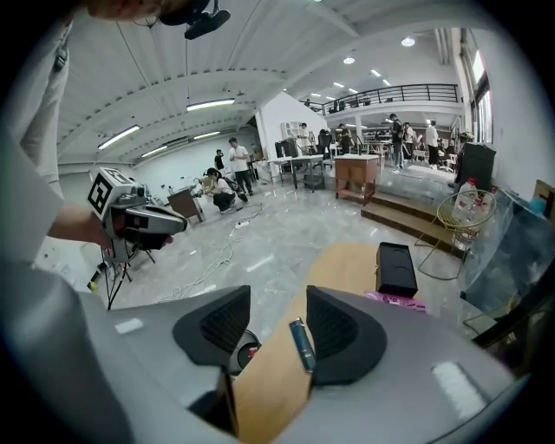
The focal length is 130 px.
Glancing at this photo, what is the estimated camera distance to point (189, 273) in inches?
51.06

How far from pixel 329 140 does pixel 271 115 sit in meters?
2.256

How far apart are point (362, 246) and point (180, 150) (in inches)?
268.43

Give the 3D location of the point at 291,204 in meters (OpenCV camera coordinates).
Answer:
(0.272, -0.349, 2.445)

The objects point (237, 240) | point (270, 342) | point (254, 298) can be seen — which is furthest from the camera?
point (237, 240)

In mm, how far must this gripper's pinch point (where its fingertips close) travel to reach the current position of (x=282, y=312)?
927

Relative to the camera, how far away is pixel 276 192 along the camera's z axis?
10.778 ft

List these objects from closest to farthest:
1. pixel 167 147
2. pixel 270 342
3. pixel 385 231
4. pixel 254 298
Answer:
1. pixel 270 342
2. pixel 254 298
3. pixel 385 231
4. pixel 167 147

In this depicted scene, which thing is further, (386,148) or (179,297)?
(386,148)

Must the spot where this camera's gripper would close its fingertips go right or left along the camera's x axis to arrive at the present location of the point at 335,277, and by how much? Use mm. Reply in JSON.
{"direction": "right", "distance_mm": 257}

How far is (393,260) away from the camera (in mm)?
428

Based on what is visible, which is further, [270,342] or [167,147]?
[167,147]

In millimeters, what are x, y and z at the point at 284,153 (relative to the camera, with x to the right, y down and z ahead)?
(206, -2130, 3786)

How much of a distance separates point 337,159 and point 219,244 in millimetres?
2237

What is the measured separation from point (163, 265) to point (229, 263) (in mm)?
1110

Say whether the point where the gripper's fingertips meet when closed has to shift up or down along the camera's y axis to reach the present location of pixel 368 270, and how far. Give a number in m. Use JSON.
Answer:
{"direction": "down", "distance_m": 0.161}

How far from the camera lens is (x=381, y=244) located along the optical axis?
0.516 meters

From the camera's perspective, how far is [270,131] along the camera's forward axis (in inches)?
156.46

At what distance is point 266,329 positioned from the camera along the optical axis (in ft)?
2.422

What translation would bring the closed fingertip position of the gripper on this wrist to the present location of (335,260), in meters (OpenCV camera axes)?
(0.288, 0.131, 0.491)

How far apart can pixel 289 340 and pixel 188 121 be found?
5.844 metres

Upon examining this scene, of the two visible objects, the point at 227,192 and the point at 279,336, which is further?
the point at 227,192

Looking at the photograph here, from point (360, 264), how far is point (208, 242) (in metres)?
1.907

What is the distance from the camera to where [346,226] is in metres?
1.536

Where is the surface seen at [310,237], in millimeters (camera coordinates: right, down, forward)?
(382, 169, 1506)

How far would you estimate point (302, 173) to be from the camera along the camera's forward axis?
11.555ft

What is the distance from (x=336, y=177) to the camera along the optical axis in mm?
2118
